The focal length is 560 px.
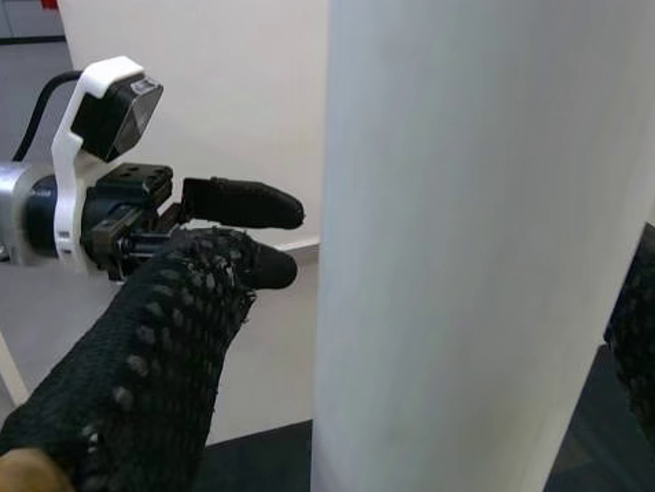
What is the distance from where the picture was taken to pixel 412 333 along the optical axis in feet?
0.213

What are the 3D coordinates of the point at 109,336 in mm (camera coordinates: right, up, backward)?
(-26, -11, -70)

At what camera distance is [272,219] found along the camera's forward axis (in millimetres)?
338

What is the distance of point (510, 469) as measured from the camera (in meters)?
0.074

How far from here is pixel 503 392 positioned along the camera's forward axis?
66 millimetres

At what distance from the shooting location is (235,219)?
0.333 metres

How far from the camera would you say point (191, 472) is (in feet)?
0.250

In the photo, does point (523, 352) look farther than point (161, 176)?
No

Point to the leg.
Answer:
(512, 235)

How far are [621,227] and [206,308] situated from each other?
56 millimetres

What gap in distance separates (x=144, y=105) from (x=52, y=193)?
2.53 inches

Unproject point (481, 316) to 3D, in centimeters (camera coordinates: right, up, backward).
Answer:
(1.7, -0.8, -6.2)

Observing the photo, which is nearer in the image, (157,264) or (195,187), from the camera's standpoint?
(157,264)

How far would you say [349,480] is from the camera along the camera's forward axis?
8.0 cm

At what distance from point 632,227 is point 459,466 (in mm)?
36

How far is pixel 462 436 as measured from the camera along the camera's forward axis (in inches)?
2.69

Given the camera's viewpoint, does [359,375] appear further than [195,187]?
No
